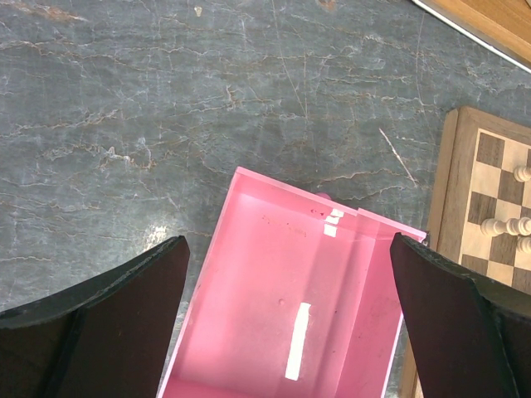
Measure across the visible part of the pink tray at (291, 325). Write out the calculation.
True span ≈ 16.0 cm
Edge pixels: (198, 281), (394, 346)
Span in pixels = √((394 − 198)² + (346 − 281)²) = 206 px
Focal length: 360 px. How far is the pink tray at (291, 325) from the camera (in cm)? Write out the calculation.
Distance from the camera = focal length × true span / span in pixels = 360 × 16.0 / 206 = 28.0 cm
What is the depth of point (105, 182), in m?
0.286
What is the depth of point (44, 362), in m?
0.063
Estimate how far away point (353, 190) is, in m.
0.339
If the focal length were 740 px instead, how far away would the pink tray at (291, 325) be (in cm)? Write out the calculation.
Distance from the camera = focal length × true span / span in pixels = 740 × 16.0 / 206 = 57.5 cm
